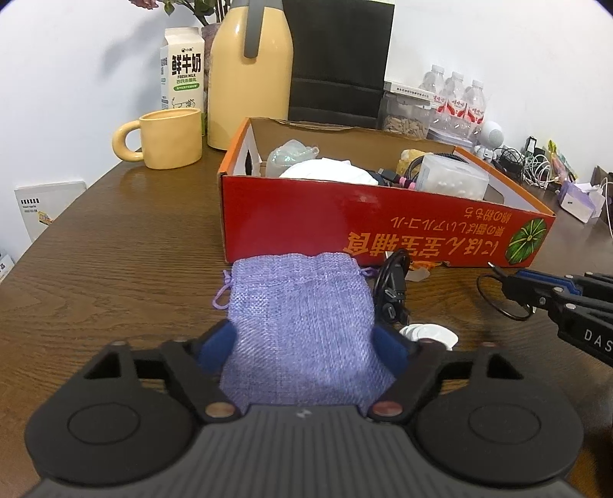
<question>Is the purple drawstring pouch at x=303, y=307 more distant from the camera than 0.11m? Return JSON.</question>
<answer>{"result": true}</answer>
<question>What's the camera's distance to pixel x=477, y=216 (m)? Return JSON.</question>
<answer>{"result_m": 0.202}</answer>
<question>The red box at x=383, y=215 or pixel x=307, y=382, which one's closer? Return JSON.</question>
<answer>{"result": "pixel x=307, y=382"}</answer>
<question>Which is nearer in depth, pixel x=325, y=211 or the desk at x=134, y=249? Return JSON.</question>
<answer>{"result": "pixel x=325, y=211"}</answer>
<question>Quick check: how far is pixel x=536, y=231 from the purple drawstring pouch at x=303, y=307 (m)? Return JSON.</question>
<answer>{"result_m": 0.252}</answer>
